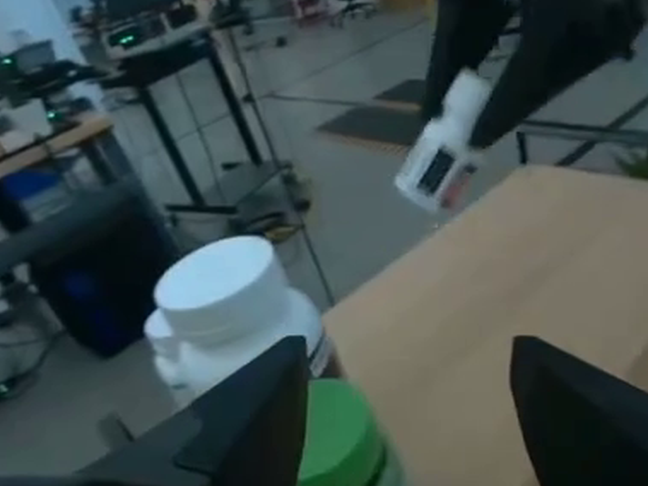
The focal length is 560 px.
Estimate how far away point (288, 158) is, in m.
3.724
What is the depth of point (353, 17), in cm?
621.5
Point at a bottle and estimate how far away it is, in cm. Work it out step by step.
Pixel: (231, 307)
Opposite edges: (168, 324), (312, 302)
Span in pixels = √((312 − 168)² + (324 − 302)²) = 146 px
True span ≈ 6.0 cm
Distance from the camera = focal length × true span ÷ span in pixels = 560 × 6.0 ÷ 146 = 23.0 cm
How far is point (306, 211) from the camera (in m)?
2.978
